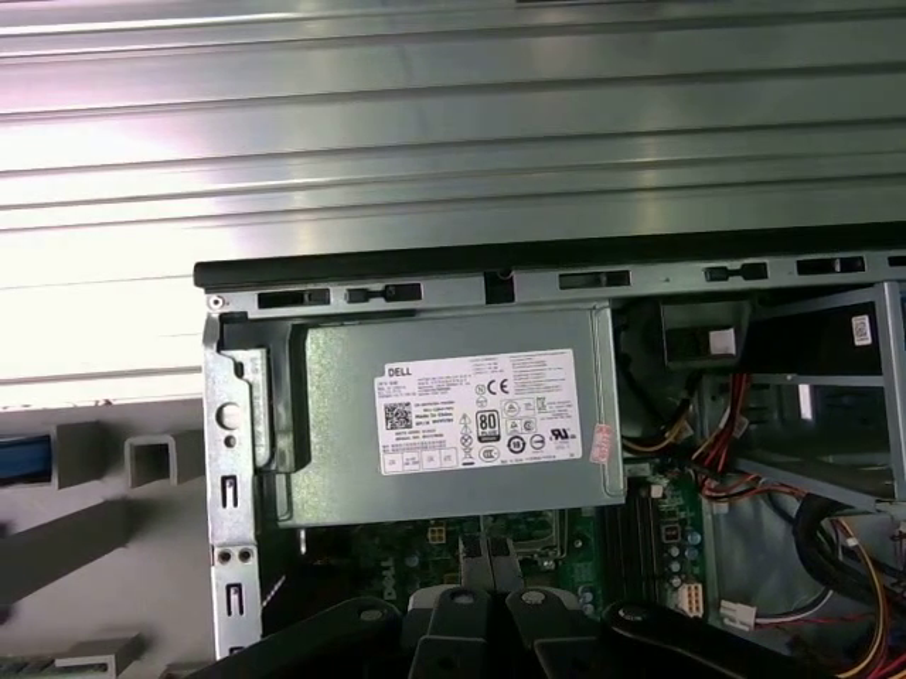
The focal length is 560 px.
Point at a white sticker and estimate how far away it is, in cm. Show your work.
Position in the image: (504, 409)
Edges: (378, 420), (577, 403)
Span in the image = sqrt((577 - 378)**2 + (420 - 403)**2) = 200 px
Real span ~ 7.7 cm
Depth = focal length * real span / span in the image = 560 * 7.7 / 200 = 21.6 cm
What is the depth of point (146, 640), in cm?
35.7
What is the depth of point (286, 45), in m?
0.383
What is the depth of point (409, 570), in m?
0.347
